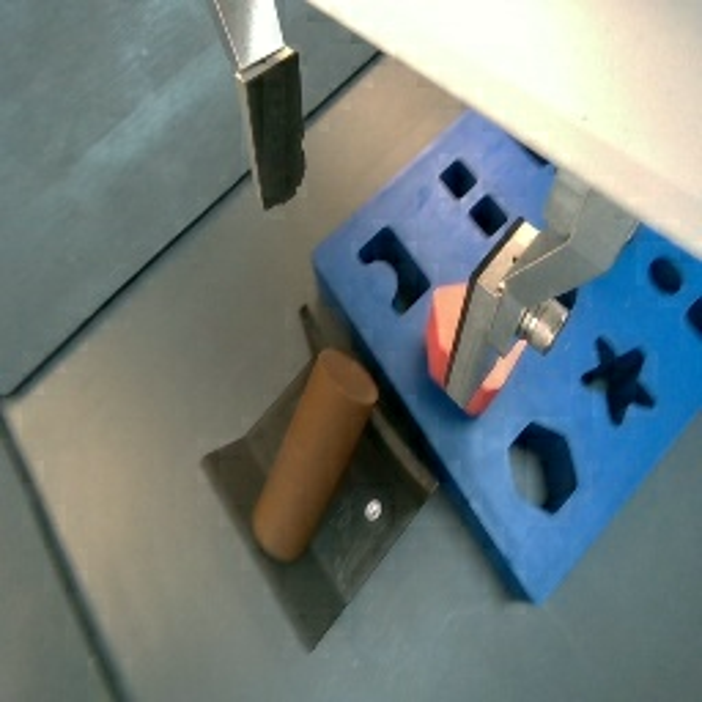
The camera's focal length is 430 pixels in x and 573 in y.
Out of the fixture at (319, 516) and the point at (185, 324), which is closer in? Tell me briefly.
=> The fixture at (319, 516), by the look of it.
Looking at this photo, what's the depth of the point at (563, 527), in inches? Tell me briefly.
=> Somewhere near 10.1 inches.
Pick the farther one: the point at (97, 256) or the point at (497, 292). Tell me briefly.
=> The point at (97, 256) is more distant.
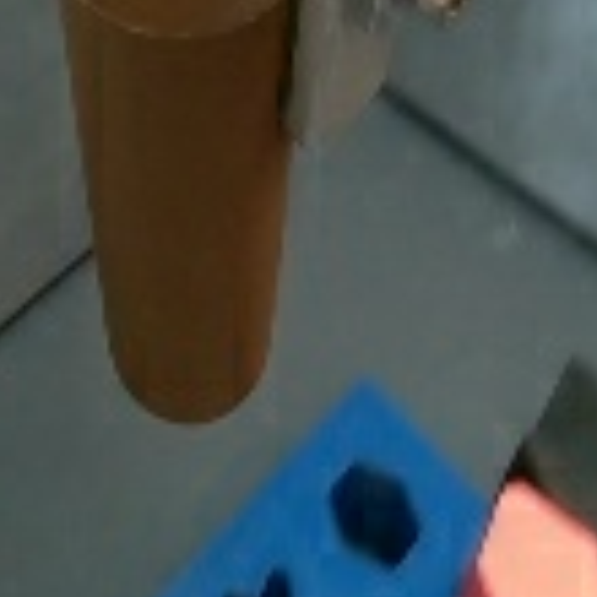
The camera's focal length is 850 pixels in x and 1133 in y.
Out of the point at (496, 534) and the point at (46, 111), which is closer in? Tell me briefly.
=> The point at (496, 534), by the look of it.
Looking at this photo, what's the depth of the point at (301, 62), in inches? Tell me briefly.
=> Somewhere near 4.9 inches.
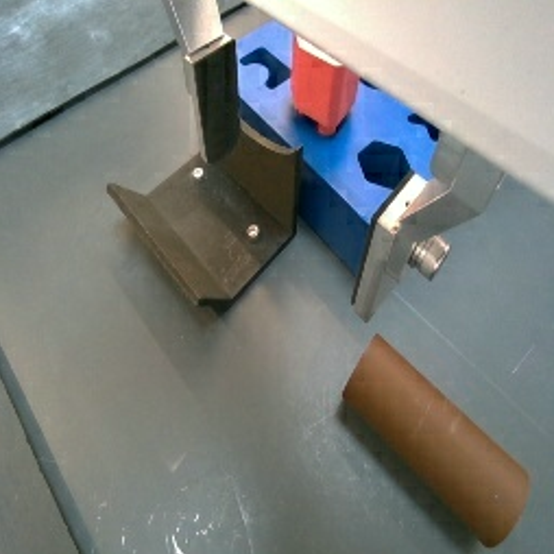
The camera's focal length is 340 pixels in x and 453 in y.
Looking at this photo, what's the depth of the blue board at (358, 184), in inches? Tell me briefly.
=> Somewhere near 10.3 inches.
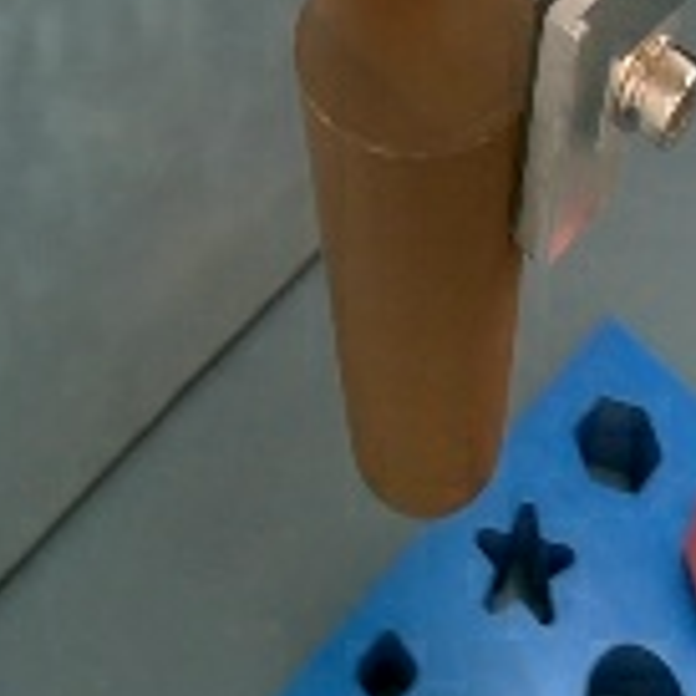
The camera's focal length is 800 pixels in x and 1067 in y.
Looking at this photo, what's the depth of the blue board at (429, 683), in inches? Tell me briefly.
=> Somewhere near 13.5 inches.
